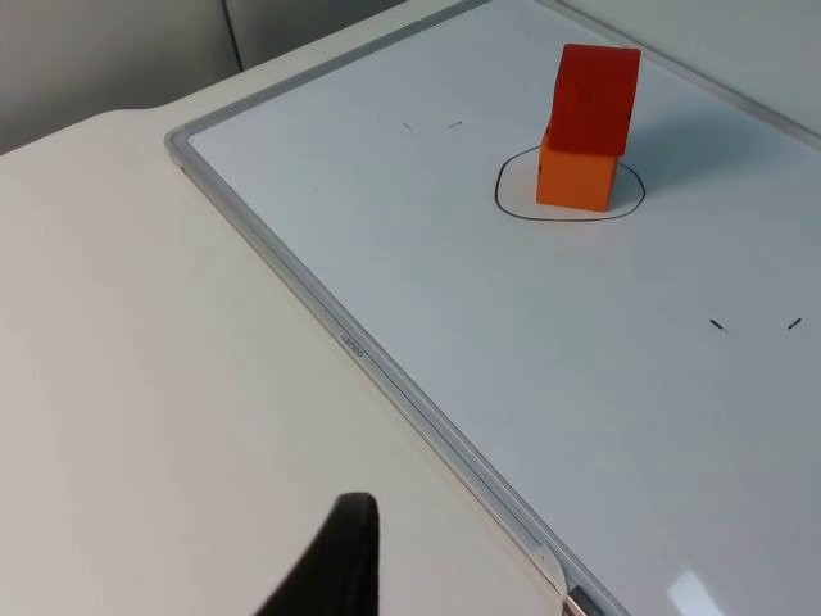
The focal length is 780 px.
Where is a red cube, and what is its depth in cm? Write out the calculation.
Position in the image: (593, 98)
Opposite edges: (587, 155), (601, 46)
Size in the image = sqrt((601 - 587)^2 + (155 - 46)^2) = 110 px
Actual size: about 6.9 cm
Distance from the camera = focal length * actual size / size in the image = 780 * 6.9 / 110 = 48.9 cm
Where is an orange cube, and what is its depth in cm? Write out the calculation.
Position in the image: (576, 177)
Opposite edges: (539, 167), (613, 184)
Size in the image = sqrt((613 - 539)^2 + (184 - 167)^2) = 76 px
Actual size: about 5.1 cm
Distance from the camera = focal length * actual size / size in the image = 780 * 5.1 / 76 = 52.3 cm
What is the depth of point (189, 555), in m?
0.419
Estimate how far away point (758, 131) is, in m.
0.612
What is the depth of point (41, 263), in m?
0.578
